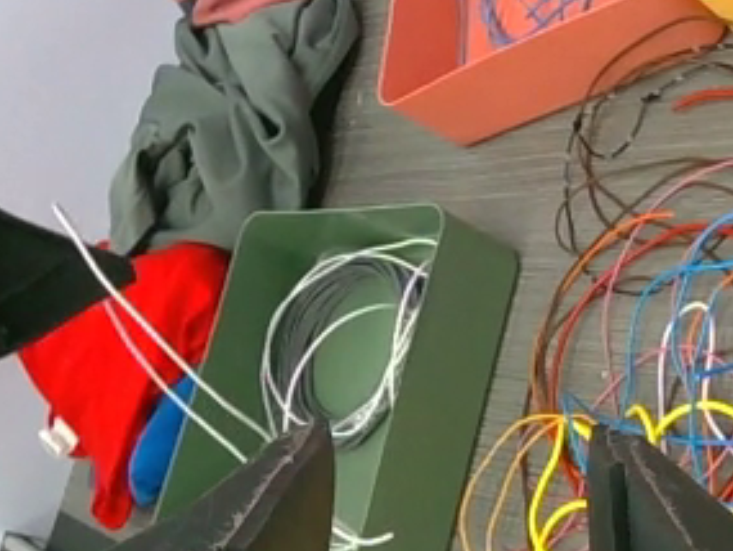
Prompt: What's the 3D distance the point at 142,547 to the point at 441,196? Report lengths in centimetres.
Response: It's about 49.1 cm.

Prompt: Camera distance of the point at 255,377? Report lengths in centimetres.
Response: Estimated at 62.2 cm.

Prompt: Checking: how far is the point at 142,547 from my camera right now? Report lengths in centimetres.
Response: Approximately 9.6 cm.

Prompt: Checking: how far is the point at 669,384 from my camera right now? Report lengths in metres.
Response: Close to 0.419 m.

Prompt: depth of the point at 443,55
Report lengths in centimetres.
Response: Maybe 59.1 cm.

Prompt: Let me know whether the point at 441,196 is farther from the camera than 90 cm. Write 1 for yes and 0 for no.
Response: 0

